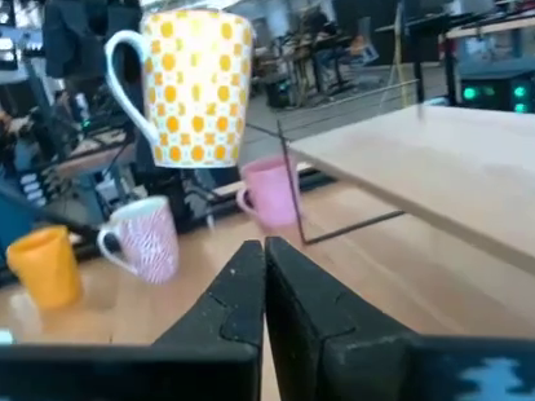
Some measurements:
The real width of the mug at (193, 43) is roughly 9.7 centimeters.
